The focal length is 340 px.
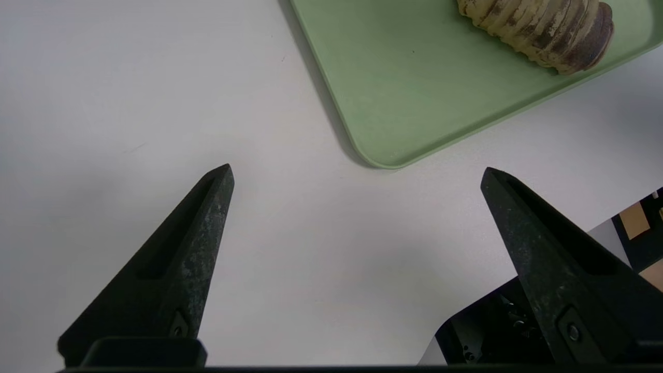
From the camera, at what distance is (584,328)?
73 millimetres

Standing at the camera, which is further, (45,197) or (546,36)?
(546,36)

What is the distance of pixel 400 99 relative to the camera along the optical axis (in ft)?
0.94

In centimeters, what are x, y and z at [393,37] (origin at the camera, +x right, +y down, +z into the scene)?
(5.4, -13.0, 28.6)

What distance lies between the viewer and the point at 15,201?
0.730ft

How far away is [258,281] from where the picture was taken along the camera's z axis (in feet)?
0.85

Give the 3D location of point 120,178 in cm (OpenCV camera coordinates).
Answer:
(-15.1, -0.7, 23.8)

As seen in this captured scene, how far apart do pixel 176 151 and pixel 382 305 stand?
0.670 feet

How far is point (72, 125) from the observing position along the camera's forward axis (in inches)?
9.12

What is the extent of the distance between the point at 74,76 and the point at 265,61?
0.13m

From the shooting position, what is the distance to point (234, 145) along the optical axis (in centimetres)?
25.7

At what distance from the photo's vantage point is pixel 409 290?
0.29m

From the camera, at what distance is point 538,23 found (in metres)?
0.28

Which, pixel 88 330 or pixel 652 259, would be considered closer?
pixel 88 330

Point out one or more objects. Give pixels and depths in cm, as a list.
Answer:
- ridged brown roll (538,25): 27.8 cm

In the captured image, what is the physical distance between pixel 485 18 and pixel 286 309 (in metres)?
0.29

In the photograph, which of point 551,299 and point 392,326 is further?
point 392,326

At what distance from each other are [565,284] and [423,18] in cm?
27.7
